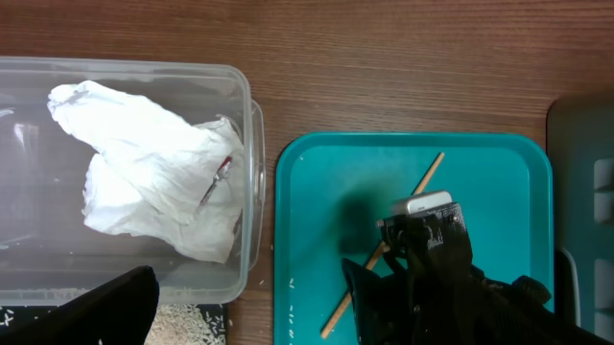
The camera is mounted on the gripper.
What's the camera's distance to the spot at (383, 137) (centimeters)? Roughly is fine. 34 cm.
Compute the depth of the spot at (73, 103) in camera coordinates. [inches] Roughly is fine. 11 in.
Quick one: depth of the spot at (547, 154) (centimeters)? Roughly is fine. 36 cm.
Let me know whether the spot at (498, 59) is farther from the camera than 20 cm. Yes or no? Yes.
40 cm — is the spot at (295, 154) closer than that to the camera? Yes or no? Yes.
